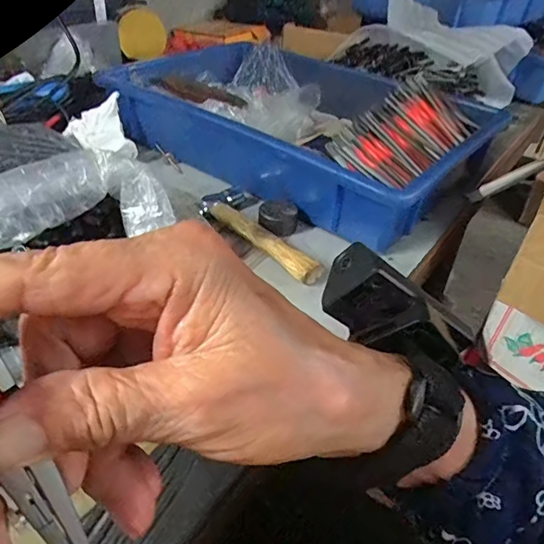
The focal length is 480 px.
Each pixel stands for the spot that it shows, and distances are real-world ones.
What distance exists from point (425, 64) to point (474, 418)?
2.416 feet

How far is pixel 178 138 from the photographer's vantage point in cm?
55.3

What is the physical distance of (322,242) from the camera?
17.96 inches

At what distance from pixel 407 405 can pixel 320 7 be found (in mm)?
1024

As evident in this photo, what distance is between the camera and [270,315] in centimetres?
13.8

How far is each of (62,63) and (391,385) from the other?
63.3 cm

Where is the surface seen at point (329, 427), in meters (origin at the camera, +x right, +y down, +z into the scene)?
(0.017, 0.046, 0.142)

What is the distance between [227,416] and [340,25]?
1.017m

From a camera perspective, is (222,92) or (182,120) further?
(222,92)

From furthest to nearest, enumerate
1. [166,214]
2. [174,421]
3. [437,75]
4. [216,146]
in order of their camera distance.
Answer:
1. [437,75]
2. [216,146]
3. [166,214]
4. [174,421]

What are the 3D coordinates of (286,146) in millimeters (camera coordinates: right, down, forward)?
(13, -114, 439)

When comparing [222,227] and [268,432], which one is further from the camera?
[222,227]

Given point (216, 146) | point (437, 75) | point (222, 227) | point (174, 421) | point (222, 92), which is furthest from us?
point (437, 75)

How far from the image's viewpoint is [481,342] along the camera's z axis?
53.9 cm

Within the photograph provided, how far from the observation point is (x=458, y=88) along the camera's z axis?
791 mm

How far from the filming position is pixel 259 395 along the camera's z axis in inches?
5.19

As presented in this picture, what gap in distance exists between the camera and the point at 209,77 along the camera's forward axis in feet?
2.295

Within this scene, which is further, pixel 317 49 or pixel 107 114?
pixel 317 49

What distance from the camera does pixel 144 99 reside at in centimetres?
54.9

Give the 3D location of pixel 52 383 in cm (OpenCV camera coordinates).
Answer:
(-5.6, 2.8, 12.3)

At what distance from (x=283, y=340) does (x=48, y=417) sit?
2.48 inches

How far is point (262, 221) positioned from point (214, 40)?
0.504 m

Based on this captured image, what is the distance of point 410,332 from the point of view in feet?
0.630
